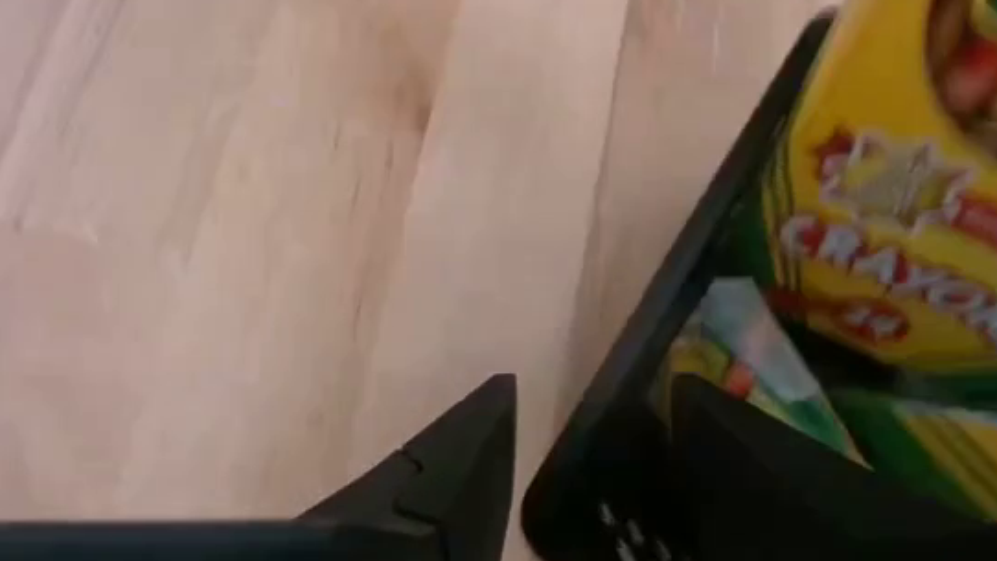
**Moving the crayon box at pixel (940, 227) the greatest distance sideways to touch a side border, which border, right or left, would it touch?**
left

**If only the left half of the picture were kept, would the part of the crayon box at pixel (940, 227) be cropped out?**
yes

